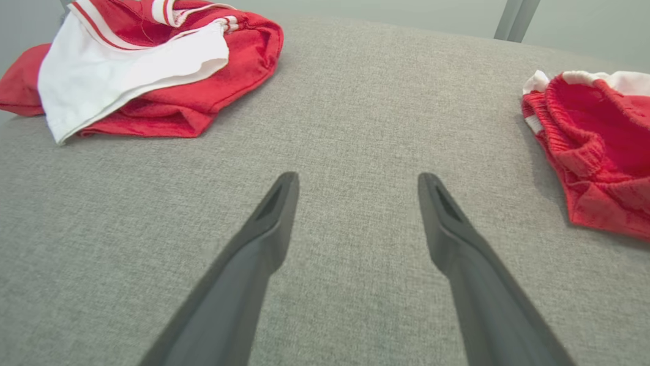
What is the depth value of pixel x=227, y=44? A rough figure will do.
24 cm, roughly.

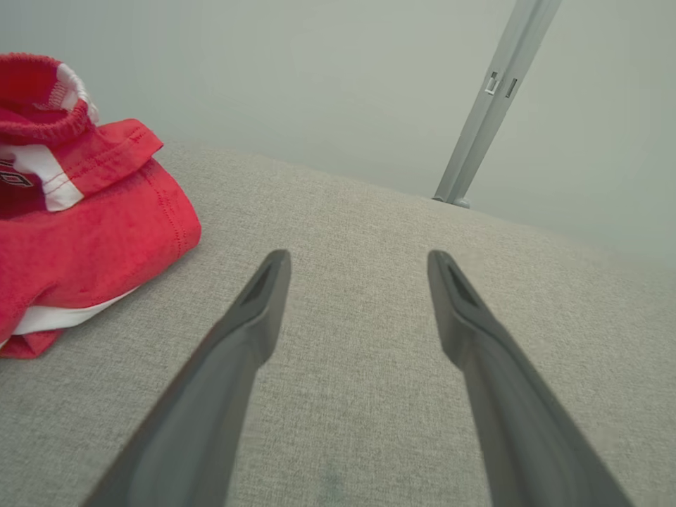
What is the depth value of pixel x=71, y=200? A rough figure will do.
19 cm, roughly.

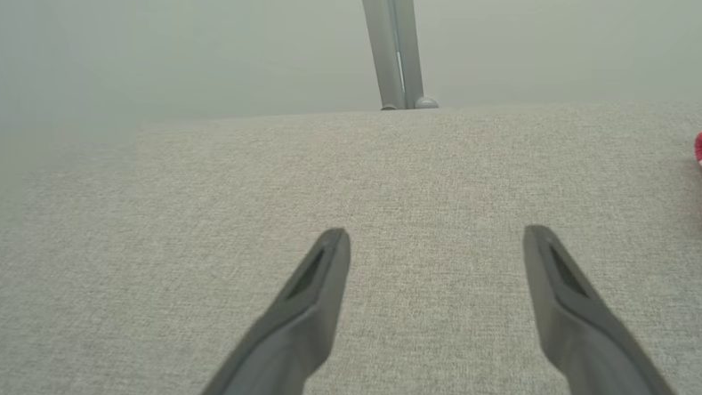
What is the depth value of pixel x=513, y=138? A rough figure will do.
32 cm, roughly.

